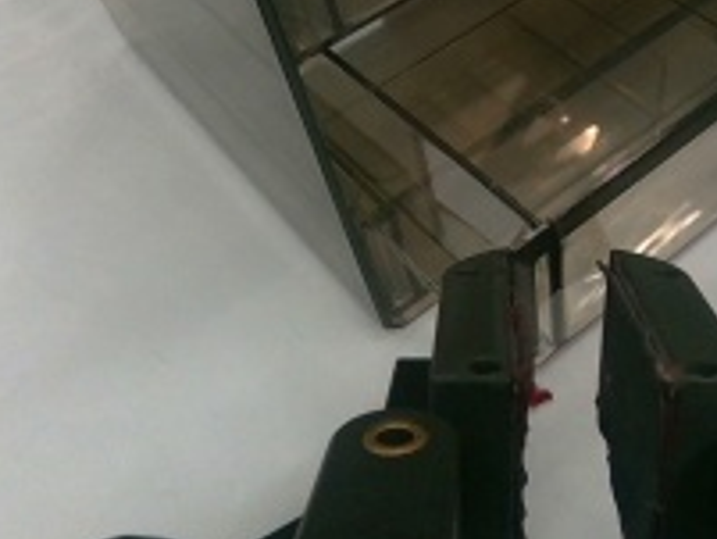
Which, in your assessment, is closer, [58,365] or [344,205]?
[344,205]

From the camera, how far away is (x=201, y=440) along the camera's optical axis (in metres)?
0.163

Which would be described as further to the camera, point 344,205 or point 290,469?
point 290,469

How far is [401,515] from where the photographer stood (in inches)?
2.47

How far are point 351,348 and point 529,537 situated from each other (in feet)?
0.179

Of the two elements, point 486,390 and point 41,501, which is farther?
point 41,501

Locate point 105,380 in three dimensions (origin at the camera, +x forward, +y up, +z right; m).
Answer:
(0.177, -0.024, -0.053)

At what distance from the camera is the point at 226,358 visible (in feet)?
0.567

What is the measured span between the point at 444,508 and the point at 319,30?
69 millimetres

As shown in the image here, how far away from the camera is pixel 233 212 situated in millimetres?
196

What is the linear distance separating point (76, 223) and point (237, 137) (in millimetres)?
56

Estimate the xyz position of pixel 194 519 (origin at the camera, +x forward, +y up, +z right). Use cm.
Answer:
(15.4, -4.8, -3.1)

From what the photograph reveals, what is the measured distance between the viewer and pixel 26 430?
0.174 metres

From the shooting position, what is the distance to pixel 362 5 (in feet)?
0.360

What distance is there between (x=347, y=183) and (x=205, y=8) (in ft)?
0.112

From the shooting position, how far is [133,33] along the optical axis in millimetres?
216

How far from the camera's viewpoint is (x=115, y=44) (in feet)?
0.800
